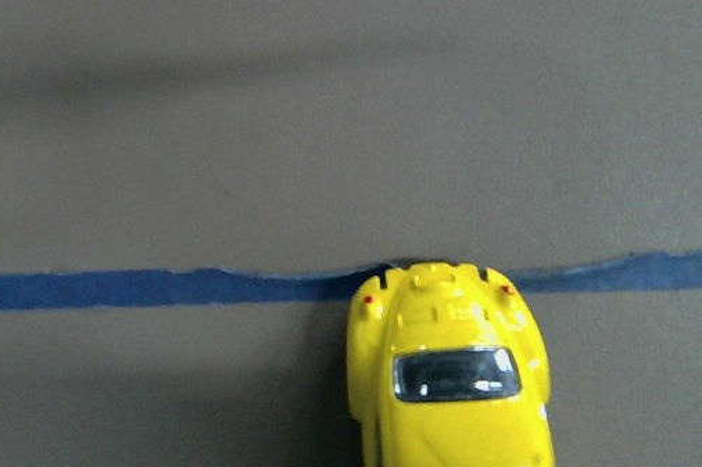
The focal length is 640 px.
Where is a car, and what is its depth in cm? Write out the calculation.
Position in the image: (447, 355)
Edges: (347, 369), (548, 369)
Apparent size = 548 - 347 = 201 px
True size ≈ 4.5 cm
Distance = focal length * true size / apparent size = 640 * 4.5 / 201 = 14.3 cm
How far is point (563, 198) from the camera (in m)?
0.170
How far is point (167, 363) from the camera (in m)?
0.175
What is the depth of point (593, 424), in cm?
16.6
